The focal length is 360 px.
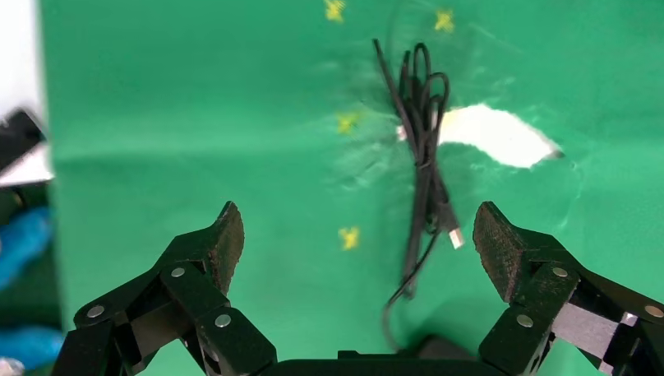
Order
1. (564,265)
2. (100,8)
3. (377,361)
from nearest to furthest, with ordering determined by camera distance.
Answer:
(377,361)
(564,265)
(100,8)

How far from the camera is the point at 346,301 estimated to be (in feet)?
0.739

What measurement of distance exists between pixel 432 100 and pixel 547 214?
0.338 feet

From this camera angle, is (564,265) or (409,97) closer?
(564,265)

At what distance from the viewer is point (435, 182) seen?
21.7cm

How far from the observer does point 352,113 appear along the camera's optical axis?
21.0 cm

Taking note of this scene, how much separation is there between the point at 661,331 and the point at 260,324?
195 millimetres

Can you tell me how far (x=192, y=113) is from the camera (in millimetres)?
207

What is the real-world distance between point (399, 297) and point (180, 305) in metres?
0.165

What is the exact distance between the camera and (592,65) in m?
0.213

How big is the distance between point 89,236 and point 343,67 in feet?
0.593

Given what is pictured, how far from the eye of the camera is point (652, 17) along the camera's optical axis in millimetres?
211

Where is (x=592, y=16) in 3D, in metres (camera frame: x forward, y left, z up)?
(0.209, -0.154, 0.101)

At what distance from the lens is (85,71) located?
20.2cm

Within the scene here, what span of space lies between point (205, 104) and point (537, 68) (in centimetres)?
19.6

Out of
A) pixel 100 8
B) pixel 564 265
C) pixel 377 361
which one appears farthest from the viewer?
pixel 100 8

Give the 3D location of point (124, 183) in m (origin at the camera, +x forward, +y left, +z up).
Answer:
(0.210, 0.122, 0.002)

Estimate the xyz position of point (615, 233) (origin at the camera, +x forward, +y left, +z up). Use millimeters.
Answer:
(227, -182, -29)

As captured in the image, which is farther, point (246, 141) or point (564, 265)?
point (246, 141)

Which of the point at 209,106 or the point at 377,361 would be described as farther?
the point at 209,106

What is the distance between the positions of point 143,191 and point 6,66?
0.341ft

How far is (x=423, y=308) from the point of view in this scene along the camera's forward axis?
0.749 feet

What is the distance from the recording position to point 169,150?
20.9 cm
